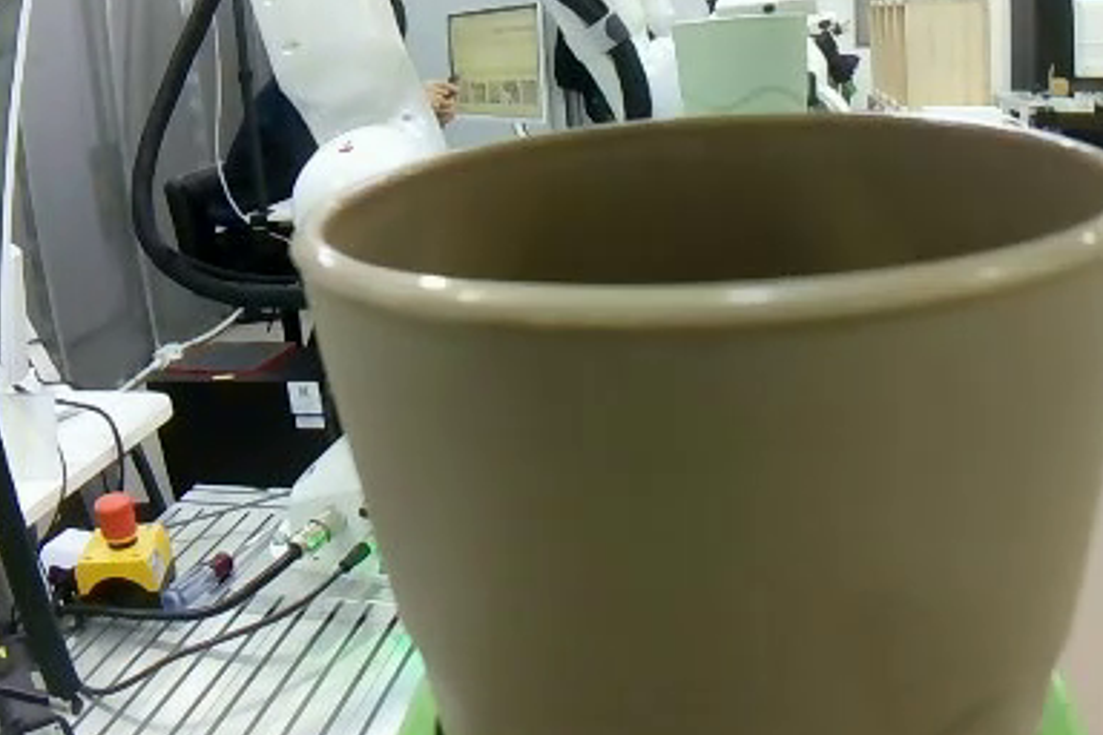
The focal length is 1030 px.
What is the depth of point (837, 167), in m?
0.114
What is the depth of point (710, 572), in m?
0.065
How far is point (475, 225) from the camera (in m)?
0.105
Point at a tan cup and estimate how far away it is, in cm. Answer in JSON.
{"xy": [728, 406], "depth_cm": 6.0}
